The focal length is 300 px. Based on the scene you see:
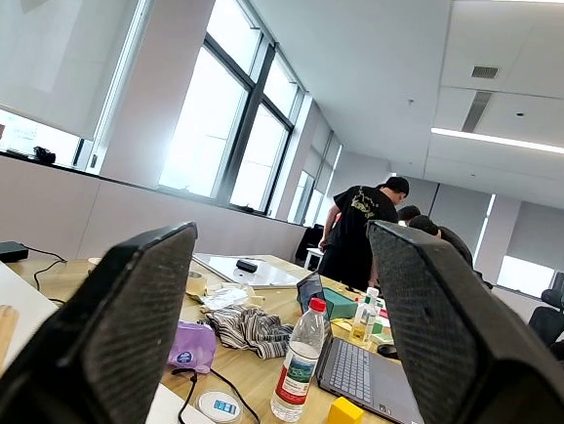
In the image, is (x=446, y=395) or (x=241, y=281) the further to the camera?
(x=241, y=281)

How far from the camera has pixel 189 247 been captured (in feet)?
0.316

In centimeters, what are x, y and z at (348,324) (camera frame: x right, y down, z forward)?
(27.9, 47.0, 123.0)

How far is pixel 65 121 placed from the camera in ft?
6.216

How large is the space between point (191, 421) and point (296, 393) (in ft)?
0.624

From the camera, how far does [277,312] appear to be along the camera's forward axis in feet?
3.715

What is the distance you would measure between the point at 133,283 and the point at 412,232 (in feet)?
0.242

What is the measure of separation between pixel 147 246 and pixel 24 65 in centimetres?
225.0

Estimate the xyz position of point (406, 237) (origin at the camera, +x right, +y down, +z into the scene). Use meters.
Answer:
(0.033, 0.007, 0.078)

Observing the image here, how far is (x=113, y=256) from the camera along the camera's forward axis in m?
0.069

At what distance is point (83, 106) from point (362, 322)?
2.131 metres

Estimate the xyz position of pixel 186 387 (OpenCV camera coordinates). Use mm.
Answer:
(-178, 329, 550)

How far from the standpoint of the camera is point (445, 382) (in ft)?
0.208

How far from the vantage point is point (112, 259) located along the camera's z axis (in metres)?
0.068

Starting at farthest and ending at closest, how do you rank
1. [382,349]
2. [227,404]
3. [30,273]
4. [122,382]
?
[382,349] → [30,273] → [227,404] → [122,382]

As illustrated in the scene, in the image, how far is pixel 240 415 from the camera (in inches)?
20.41

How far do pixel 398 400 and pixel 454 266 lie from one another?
84.9 cm

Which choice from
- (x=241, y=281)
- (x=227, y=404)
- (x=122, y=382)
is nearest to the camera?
(x=122, y=382)

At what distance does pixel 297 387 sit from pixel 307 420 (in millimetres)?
84

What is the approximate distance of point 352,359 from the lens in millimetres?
896

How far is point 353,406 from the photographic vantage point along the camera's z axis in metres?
0.583

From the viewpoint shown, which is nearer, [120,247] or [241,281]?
[120,247]
